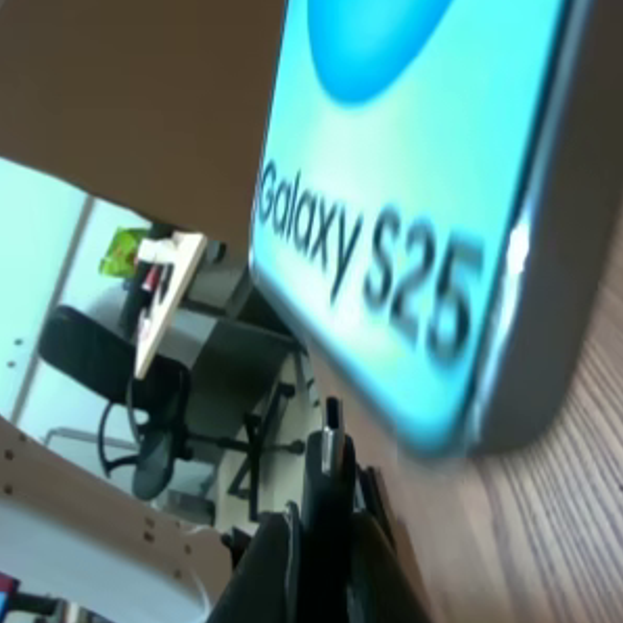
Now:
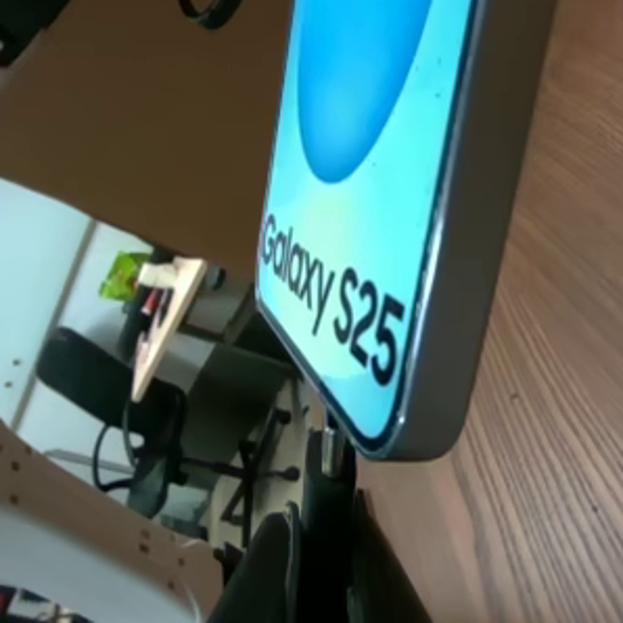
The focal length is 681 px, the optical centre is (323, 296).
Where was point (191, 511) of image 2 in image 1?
[197, 485]
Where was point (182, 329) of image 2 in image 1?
[184, 304]
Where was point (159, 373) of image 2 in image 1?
[162, 349]
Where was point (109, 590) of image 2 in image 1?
[113, 582]
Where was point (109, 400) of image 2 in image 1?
[112, 377]
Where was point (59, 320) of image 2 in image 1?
[59, 299]
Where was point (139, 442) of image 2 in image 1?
[143, 418]
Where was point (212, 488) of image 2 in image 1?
[218, 462]
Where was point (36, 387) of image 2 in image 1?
[39, 366]
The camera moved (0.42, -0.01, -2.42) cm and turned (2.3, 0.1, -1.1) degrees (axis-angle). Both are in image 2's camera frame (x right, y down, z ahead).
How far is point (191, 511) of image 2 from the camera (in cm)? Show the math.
In image 1: (197, 485)
Lens distortion: small
Corrected for the turn = (197, 485) rotated by (-2.3, -0.1, 1.1) degrees = (190, 512)
Parallax in x = 190 - 191 = -1 px, too small to triangulate
Depth by eye: about 333.2 cm
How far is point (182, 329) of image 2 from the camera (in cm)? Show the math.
In image 1: (184, 304)
Lens distortion: small
Corrected for the turn = (184, 304) rotated by (-2.3, -0.1, 1.1) degrees = (182, 329)
Parallax in x = 182 - 182 = 0 px, too small to triangulate
Depth by eye: about 274.7 cm
